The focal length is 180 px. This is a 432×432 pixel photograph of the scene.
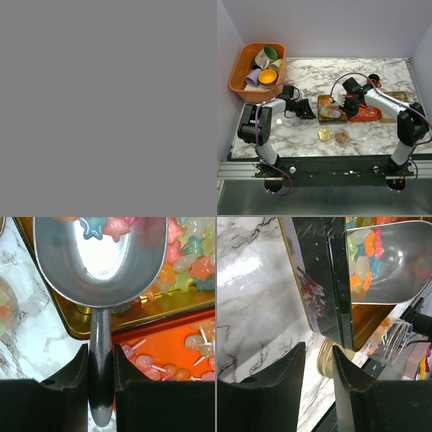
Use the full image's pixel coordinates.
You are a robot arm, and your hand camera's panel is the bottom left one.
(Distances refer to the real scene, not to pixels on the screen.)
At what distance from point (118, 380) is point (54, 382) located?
0.027 m

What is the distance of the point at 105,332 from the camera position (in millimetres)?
120

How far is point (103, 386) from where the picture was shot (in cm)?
10.8

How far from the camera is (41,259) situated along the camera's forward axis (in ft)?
0.353

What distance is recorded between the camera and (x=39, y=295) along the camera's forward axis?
7.40 inches

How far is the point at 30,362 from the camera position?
234mm

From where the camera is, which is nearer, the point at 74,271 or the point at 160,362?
the point at 74,271

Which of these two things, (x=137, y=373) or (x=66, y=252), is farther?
(x=66, y=252)

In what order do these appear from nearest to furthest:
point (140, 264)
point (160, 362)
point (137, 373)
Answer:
point (137, 373) < point (140, 264) < point (160, 362)

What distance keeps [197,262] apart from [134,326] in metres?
0.084

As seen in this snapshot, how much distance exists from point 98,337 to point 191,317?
0.078 m

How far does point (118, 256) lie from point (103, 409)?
0.358 feet

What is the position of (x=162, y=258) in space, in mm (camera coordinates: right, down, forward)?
(34, -41, 108)

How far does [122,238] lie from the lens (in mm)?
134

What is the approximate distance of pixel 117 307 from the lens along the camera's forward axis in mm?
175

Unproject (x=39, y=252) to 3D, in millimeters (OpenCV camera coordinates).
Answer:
(-41, -44, 107)

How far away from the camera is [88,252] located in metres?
0.136
